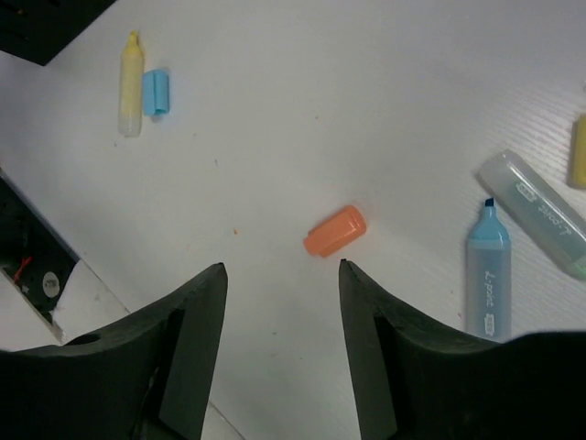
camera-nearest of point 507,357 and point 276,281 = point 507,357
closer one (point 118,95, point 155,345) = point 155,345
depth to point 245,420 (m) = 0.307
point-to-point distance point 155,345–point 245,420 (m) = 0.272
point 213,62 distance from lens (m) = 0.322
